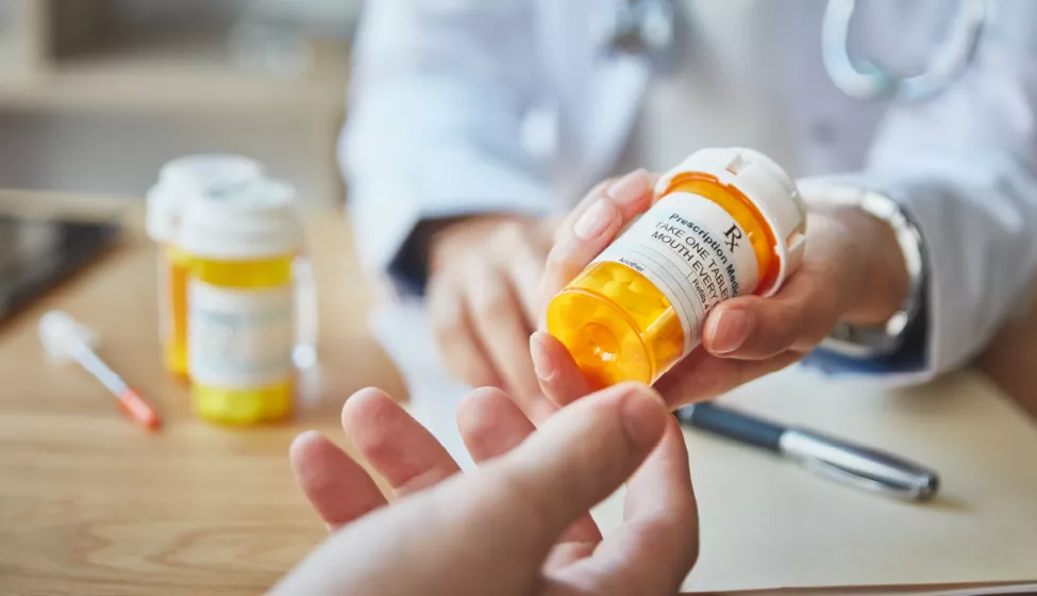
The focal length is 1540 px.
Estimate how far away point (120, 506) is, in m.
0.510
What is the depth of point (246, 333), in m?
0.564
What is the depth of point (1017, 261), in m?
0.648
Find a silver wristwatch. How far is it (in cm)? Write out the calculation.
Location: (913, 264)
Edges: (862, 187), (887, 353)
Size in pixels = sqrt((887 - 862)^2 + (353 - 187)^2) = 168 px
True size: about 6.4 cm
Distance = focal length * true size / size in pixels = 1540 * 6.4 / 168 = 58.7 cm
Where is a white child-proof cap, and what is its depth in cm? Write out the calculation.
Location: (759, 193)
Edges: (702, 149), (805, 242)
Size in pixels = sqrt((805 - 702)^2 + (242 - 149)^2) = 139 px
True size: about 4.0 cm
Distance = focal length * true size / size in pixels = 1540 * 4.0 / 139 = 44.3 cm
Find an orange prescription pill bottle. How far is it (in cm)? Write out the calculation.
Location: (681, 265)
Edges: (574, 359), (785, 174)
Size in pixels = sqrt((785 - 574)^2 + (359 - 174)^2) = 281 px
True size: about 7.9 cm
Distance = focal length * true size / size in pixels = 1540 * 7.9 / 281 = 43.3 cm
